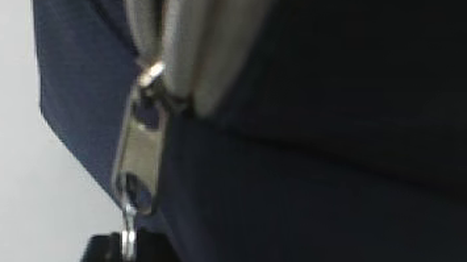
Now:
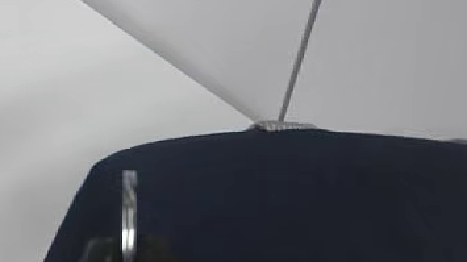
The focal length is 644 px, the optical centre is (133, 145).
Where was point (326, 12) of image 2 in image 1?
out of view
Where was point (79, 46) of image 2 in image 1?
out of view
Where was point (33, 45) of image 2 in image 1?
out of view
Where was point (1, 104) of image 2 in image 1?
out of view
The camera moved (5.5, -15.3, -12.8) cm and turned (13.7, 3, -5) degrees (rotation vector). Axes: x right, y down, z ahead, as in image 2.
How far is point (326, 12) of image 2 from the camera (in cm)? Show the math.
In image 1: out of view, so can't triangulate
Depth by eye ≈ 50.9 cm
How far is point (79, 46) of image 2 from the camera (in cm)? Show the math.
In image 1: out of view, so can't triangulate
Depth by eye ≈ 69.0 cm
